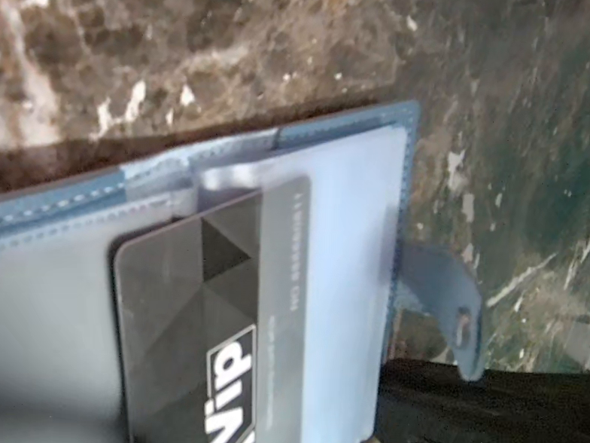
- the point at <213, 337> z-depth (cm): 10.2
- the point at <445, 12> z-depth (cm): 17.4
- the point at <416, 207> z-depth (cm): 18.8
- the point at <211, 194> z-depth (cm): 9.6
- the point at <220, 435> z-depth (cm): 11.1
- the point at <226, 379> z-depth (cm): 10.9
